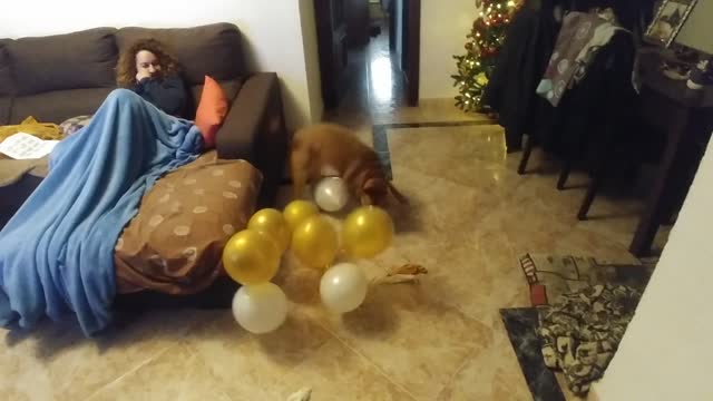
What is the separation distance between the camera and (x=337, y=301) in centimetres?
164

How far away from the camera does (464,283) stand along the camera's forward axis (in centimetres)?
188

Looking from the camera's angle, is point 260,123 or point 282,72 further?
point 282,72

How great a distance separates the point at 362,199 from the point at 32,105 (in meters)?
1.83

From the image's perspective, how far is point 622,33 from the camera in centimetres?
186

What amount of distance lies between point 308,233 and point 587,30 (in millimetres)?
1518

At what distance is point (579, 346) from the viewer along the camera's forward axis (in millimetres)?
1510

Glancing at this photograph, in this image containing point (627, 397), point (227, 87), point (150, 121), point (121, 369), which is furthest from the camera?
point (227, 87)

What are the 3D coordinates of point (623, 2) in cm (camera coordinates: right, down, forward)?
(142, -105, 242)

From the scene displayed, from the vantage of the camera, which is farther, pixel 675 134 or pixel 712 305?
pixel 675 134

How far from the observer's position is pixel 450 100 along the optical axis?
355 cm

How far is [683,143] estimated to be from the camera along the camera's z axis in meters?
1.72

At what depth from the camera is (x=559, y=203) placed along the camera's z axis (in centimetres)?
234

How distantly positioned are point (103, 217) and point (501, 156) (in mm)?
2153

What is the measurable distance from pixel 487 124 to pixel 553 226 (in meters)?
1.18

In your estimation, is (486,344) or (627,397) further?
(486,344)

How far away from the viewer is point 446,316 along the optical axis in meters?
1.73

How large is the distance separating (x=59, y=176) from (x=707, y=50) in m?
2.98

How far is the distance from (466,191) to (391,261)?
2.30 ft

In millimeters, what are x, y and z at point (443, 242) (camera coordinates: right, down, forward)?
(404, 193, 2102)

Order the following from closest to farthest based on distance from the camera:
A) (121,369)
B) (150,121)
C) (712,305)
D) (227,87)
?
(712,305), (121,369), (150,121), (227,87)

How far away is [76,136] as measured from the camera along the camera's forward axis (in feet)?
6.24

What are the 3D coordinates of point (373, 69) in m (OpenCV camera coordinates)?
(0.16, -1.24, 4.32)
